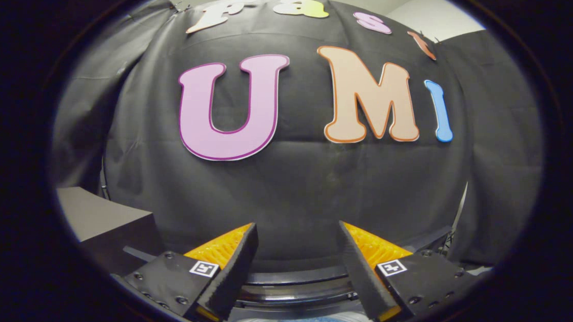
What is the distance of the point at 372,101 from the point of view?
1.131ft

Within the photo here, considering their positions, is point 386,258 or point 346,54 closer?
point 386,258

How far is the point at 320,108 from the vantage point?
348 mm

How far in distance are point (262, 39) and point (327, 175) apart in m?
0.448

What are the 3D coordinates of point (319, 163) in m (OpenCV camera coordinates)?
(0.070, 0.007, 0.357)

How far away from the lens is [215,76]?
332mm

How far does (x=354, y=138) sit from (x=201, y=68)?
435 millimetres

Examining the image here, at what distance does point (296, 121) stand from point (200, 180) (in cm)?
26.2

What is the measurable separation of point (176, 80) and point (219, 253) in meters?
0.482

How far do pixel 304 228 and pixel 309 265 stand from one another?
0.462 ft

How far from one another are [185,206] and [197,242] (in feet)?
0.400

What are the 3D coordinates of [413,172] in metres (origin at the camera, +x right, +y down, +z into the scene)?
(0.356, 0.037, 0.376)

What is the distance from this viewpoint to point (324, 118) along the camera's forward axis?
0.349 metres

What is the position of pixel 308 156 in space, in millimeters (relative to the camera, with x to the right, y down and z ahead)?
(47, -12, 354)

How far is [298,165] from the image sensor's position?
0.355 m

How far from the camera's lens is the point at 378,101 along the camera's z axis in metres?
0.346

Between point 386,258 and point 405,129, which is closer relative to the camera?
point 386,258

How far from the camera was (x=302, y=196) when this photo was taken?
36.0cm

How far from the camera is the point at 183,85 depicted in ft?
1.082

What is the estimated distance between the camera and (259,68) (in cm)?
33.3
